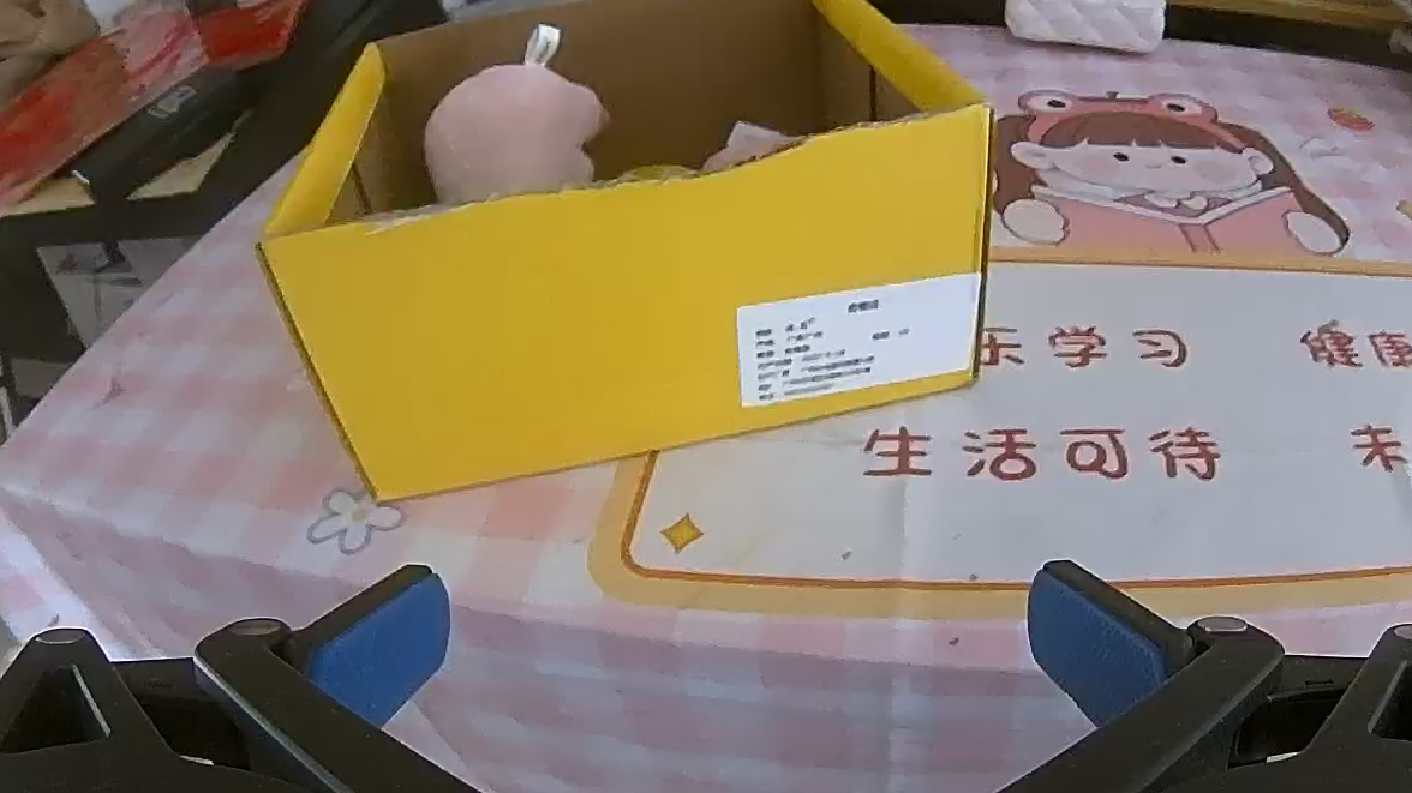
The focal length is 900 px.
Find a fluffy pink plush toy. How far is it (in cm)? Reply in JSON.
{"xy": [514, 125], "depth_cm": 37.6}
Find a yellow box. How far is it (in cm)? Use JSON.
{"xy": [581, 325], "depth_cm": 28.8}
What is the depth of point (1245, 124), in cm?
52.0
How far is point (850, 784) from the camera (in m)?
0.295
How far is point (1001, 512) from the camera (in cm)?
29.3
